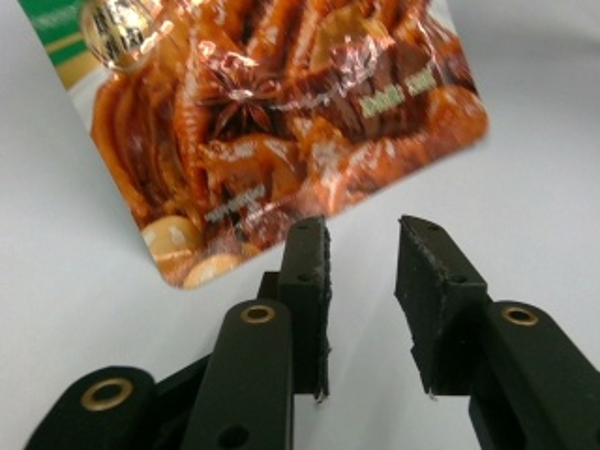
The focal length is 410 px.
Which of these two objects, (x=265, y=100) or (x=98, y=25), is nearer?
(x=98, y=25)

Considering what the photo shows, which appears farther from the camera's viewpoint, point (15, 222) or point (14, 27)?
point (14, 27)

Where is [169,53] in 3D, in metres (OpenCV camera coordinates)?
(-0.047, -0.062, 0.151)

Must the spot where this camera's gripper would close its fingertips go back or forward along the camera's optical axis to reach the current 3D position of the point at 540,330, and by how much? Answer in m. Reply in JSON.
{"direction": "back", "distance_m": 0.048}

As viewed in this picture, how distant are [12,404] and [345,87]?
165 millimetres

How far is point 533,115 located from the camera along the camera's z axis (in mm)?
212

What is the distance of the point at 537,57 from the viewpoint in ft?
0.791

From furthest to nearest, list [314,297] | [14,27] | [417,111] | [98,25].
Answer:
1. [14,27]
2. [417,111]
3. [98,25]
4. [314,297]

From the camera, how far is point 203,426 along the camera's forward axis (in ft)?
0.163

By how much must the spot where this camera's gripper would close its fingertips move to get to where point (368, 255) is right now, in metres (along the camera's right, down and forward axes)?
(0.010, 0.005, 0.050)

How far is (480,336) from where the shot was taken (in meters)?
0.071

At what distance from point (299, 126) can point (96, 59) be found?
0.248ft

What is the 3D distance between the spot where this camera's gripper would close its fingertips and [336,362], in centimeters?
4.8

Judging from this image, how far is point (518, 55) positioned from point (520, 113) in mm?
56

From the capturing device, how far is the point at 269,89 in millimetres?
165

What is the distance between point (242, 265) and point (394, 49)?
11.8cm

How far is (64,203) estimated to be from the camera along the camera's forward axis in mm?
175

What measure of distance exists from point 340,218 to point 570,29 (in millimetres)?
228

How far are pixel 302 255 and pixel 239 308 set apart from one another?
1.9 cm

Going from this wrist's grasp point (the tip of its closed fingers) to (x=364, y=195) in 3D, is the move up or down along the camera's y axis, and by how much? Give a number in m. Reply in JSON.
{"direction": "up", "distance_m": 0.020}

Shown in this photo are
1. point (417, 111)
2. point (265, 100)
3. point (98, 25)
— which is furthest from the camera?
point (417, 111)

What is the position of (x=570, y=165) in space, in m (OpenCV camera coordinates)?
(0.134, -0.029, 0.192)

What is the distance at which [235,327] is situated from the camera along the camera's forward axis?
6.8cm

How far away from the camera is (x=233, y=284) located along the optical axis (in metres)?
0.155

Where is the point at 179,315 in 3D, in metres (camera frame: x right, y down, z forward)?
(-0.043, 0.032, 0.148)

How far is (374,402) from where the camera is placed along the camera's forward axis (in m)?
0.132

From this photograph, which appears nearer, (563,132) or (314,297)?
(314,297)
